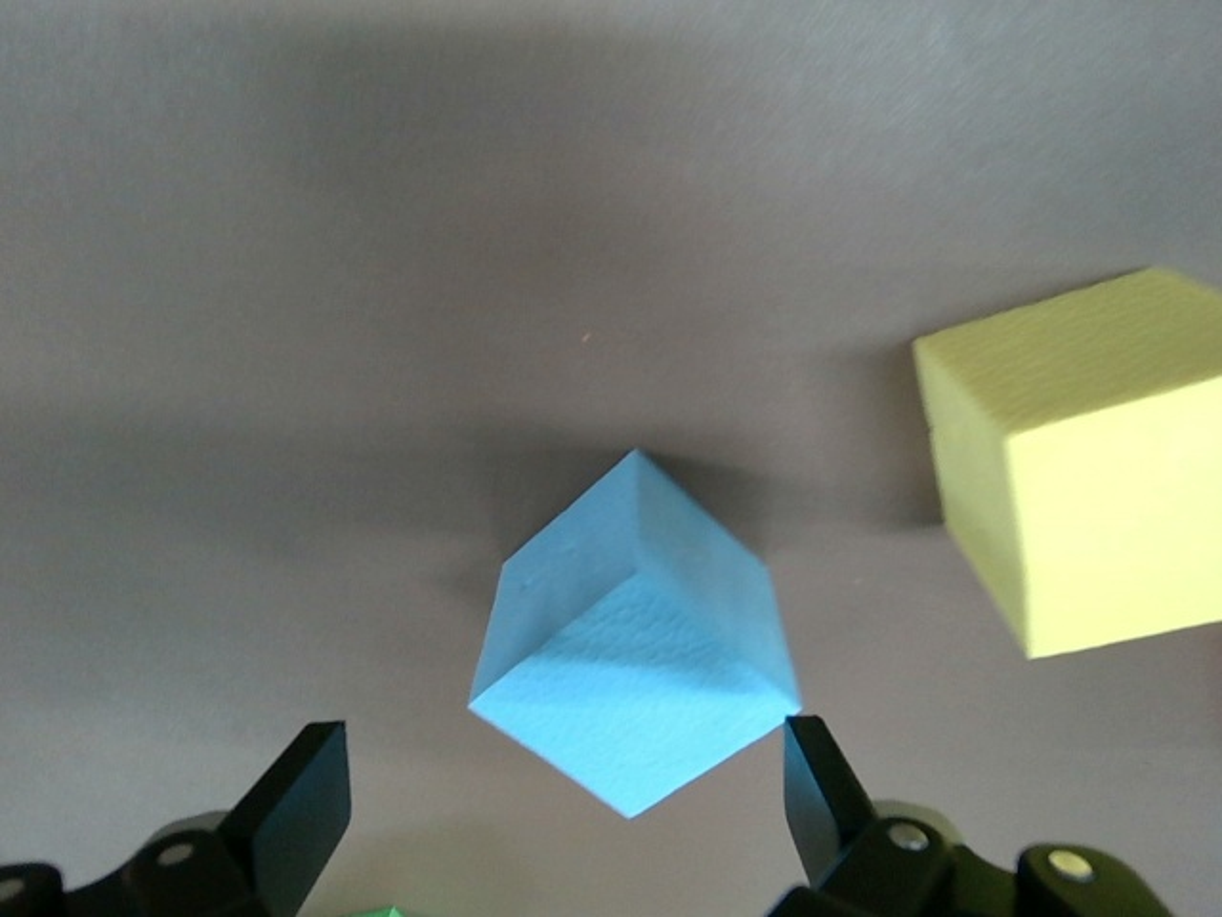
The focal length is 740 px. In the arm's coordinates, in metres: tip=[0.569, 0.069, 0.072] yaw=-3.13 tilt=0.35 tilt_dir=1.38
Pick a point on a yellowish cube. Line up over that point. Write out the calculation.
Yellowish cube: pixel (1077, 461)
Going straight down, the gripper lands at: (575, 679)
Error right in the picture ≈ 0.103 m
Error up in the picture ≈ 0.061 m
Picture right, in the arm's axes = (cos(yaw), sin(yaw)) = (cos(-3.13), sin(-3.13)) = (-1.000, -0.012)
Picture up, in the arm's axes = (-sin(yaw), cos(yaw)) = (0.012, -1.000)
Move = error right * picture right + error up * picture up = 0.103 * (-1.000, -0.012) + 0.061 * (0.012, -1.000) = (-0.102, -0.062) m
Goal = tip + move = (0.569, 0.069) + (-0.102, -0.062) = (0.467, 0.007) m
Length of the move = sqrt((-0.102)^2 + (-0.062)^2) = 0.119 m
Lined up before the move (within 0.02 m)? 0.119 >= 0.02, so no
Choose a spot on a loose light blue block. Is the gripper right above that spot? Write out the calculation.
Loose light blue block: pixel (631, 639)
Going straight down, the gripper lands at: (575, 679)
Error right in the picture ≈ 0.013 m
Error up in the picture ≈ 0.013 m
Picture right, in the arm's axes = (cos(yaw), sin(yaw)) = (cos(-3.13), sin(-3.13)) = (-1.000, -0.012)
Picture up, in the arm's axes = (-sin(yaw), cos(yaw)) = (0.012, -1.000)
Move = error right * picture right + error up * picture up = 0.013 * (-1.000, -0.012) + 0.013 * (0.012, -1.000) = (-0.013, -0.013) m
Goal = tip + move = (0.569, 0.069) + (-0.013, -0.013) = (0.556, 0.056) m
Length of the move = sqrt((-0.013)^2 + (-0.013)^2) = 0.018 m
Lined up (within 0.02 m)? 0.018 < 0.02, so yes
